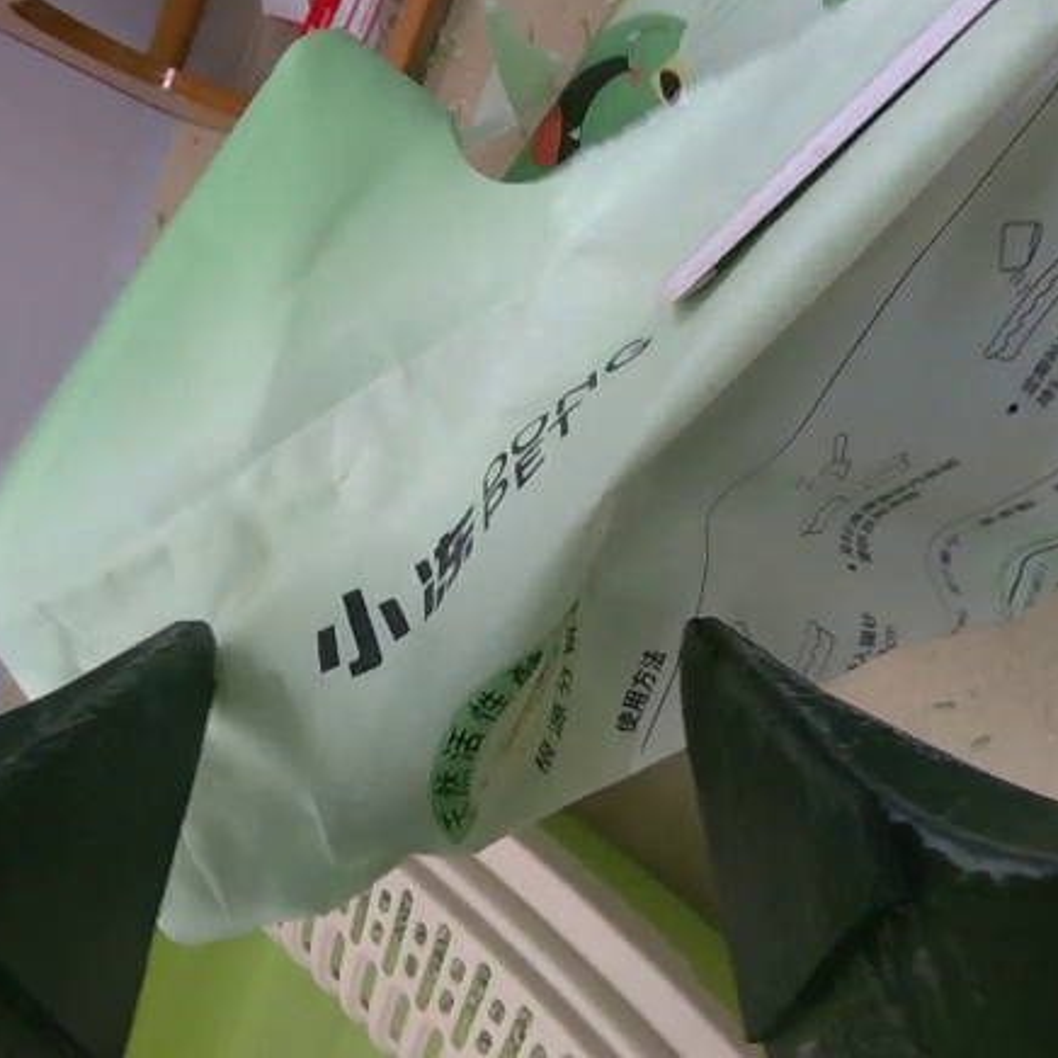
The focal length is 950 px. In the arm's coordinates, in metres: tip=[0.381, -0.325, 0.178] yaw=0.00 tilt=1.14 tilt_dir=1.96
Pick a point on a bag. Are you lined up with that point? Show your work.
Bag: pixel (391, 425)
Spot straight below the gripper: (445, 642)
Offset right in the picture ≈ -0.001 m
Offset up in the picture ≈ 0.033 m
Picture right, in the arm's axes = (cos(yaw), sin(yaw)) = (cos(0.00), sin(0.00)) = (1.000, 0.000)
Picture up, in the arm's axes = (-sin(yaw), cos(yaw)) = (0.000, 1.000)
Move = offset right × picture right + offset up × picture up = -0.001 × (1.000, 0.000) + 0.033 × (0.000, 1.000) = (-0.001, 0.033) m
Goal = tip + move = (0.381, -0.325) + (-0.001, 0.033) = (0.380, -0.292) m
Distance to move = √((-0.001)² + 0.033²) = 0.033 m
Lined up (within 0.02 m)? 0.033 ≥ 0.02, so no
